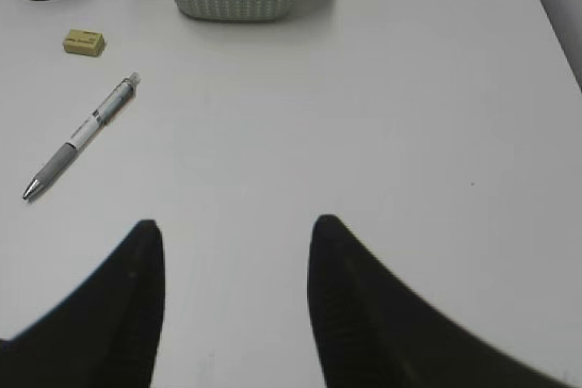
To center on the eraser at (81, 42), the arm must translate left.
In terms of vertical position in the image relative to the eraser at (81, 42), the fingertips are further down.
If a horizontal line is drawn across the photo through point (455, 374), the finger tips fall above it.
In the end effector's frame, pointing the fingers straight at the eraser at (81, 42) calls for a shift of 14 cm left and 4 cm down.
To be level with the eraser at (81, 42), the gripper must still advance 39 cm.
